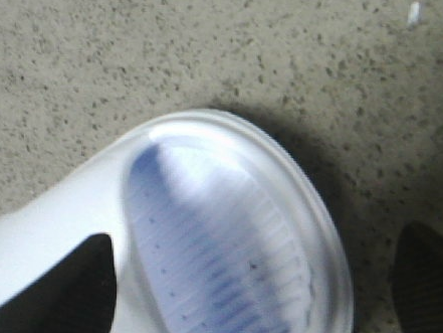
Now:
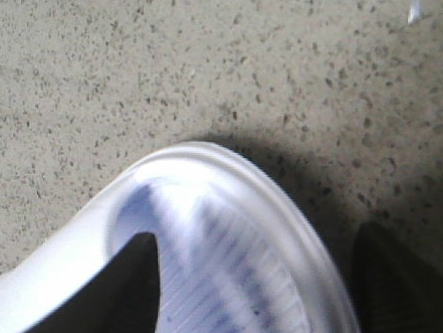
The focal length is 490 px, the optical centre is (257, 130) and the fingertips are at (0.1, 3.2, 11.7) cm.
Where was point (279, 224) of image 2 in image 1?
[287, 188]
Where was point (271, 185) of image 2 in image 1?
[284, 154]
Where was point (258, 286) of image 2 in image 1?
[258, 242]
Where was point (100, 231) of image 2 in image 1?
[115, 179]
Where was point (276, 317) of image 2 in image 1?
[273, 270]
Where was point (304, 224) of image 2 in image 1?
[312, 191]
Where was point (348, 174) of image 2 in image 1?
[337, 155]
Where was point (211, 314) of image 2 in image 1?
[207, 267]
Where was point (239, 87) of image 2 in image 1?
[243, 66]
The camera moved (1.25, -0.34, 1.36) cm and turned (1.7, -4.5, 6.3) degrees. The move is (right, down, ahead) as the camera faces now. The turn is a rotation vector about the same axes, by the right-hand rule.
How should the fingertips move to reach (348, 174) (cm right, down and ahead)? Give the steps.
Same point in image 1: (337, 155)
Lens distortion: small
With the camera's turn undone = (337, 155) rotated by (-1.7, 4.5, -6.3) degrees = (380, 159)
Disparity in x = 380 - 348 = 32 px
Pixels from centre = 380 - 257 = 123 px
Depth = (focal length · move right - pixels from centre · move ahead) / disparity = (490 · 1.25 - 123 · 1.36) / 32 = (612.5 - 167.28) / 32 = 445.22 / 32 = 13.9 cm
Right of the camera = (x - centre x) · depth / focal length = (348 - 257) · 13.9 / 490 = 2.6 cm
Down from the camera = (y - centre y) · depth / focal length = (174 - 130) · 13.9 / 490 = 1.2 cm
From the fingertips = (right, down, depth) - fingertips = (2.6, 1.2, 13.9) - (0.1, 3.2, 11.7) = (2.5, -2.0, 2.2) cm
Is that point where the fingertips would close? no
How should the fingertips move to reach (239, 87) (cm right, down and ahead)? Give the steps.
Same point in image 1: (243, 66)
Lens distortion: small
With the camera's turn undone = (243, 66) rotated by (-1.7, 4.5, -6.3) degrees = (275, 80)
Disparity in x = 275 - 239 = 36 px
Pixels from centre = 275 - 257 = 18 px
Depth = (focal length · move right - pixels from centre · move ahead) / disparity = (490 · 1.25 - 18 · 1.36) / 36 = (612.5 - 24.48) / 36 = 588.02 / 36 = 16.3 cm
Right of the camera = (x - centre x) · depth / focal length = (239 - 257) · 16.3 / 490 = -0.6 cm
Down from the camera = (y - centre y) · depth / focal length = (87 - 130) · 16.3 / 490 = -1.4 cm
From the fingertips = (right, down, depth) - fingertips = (-0.6, -1.4, 16.3) - (0.1, 3.2, 11.7) = (-0.7, -4.6, 4.6) cm
Is that point where the fingertips would close? no
